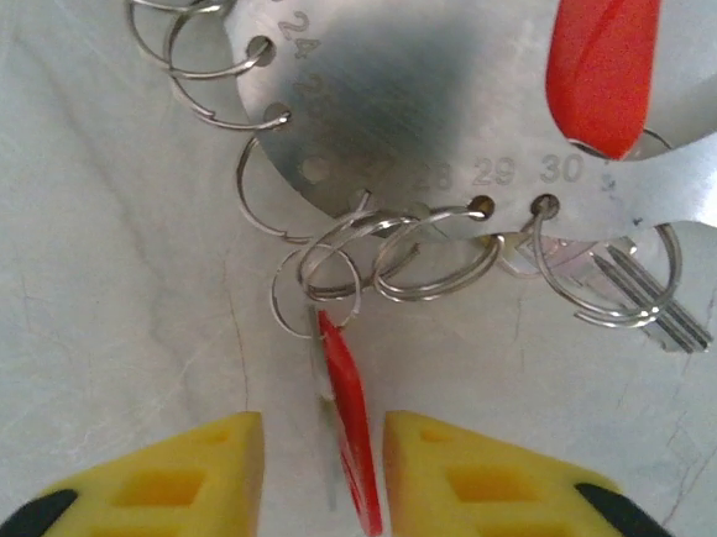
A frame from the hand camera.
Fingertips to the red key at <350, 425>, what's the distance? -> About 1.1 cm.
